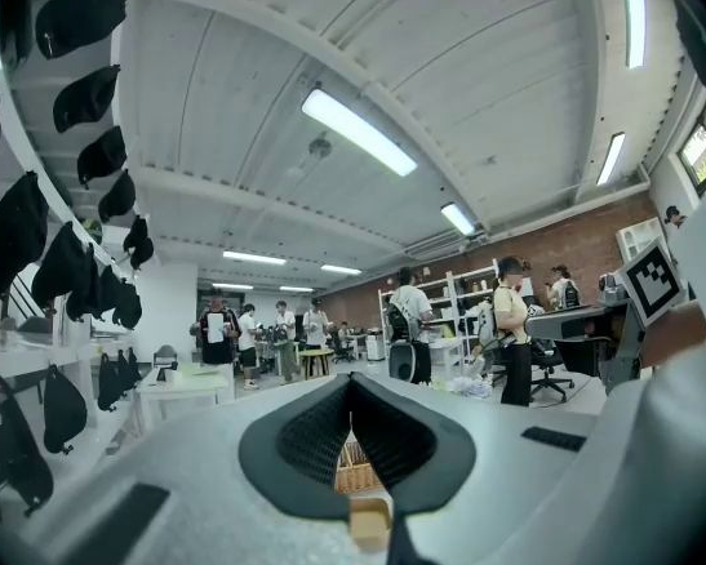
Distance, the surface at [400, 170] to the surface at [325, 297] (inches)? 181.7 inches
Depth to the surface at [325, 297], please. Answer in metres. 5.880 metres
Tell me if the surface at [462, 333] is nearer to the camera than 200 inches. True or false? True
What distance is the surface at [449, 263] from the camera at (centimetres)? 423.6 centimetres
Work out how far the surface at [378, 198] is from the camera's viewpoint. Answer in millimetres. 2732 millimetres
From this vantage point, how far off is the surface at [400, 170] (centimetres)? 172.8 centimetres
